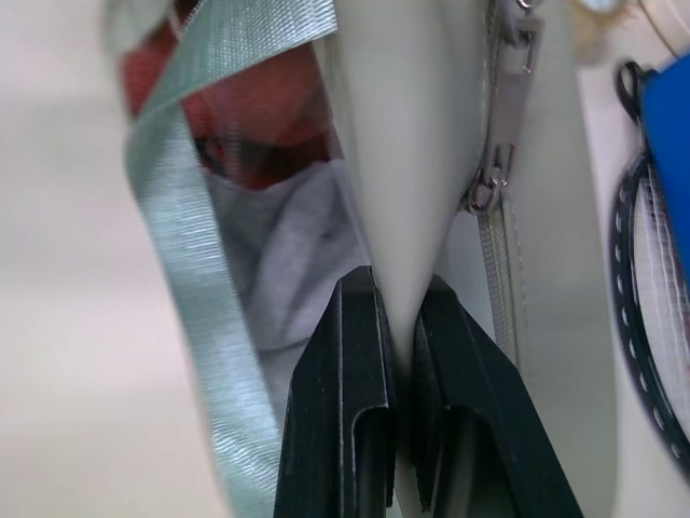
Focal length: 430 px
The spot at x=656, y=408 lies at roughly 33.0cm from the camera.
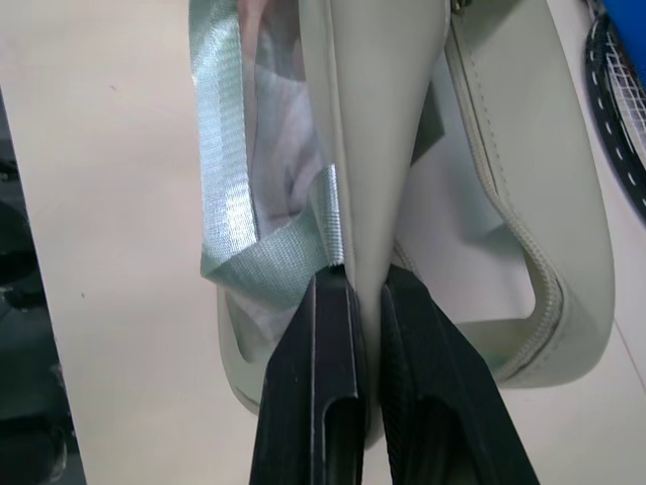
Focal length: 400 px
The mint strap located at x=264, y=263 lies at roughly 11.2cm from the camera.
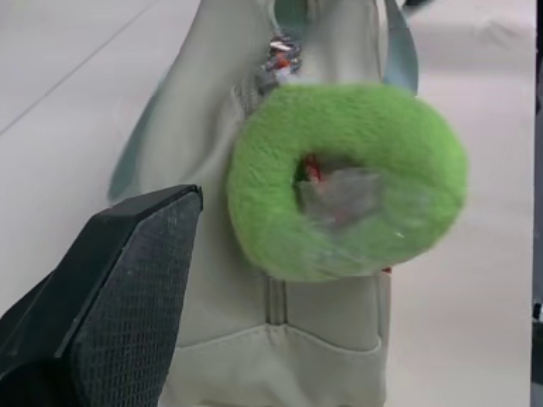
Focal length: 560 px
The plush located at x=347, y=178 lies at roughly 14.6cm from the camera.
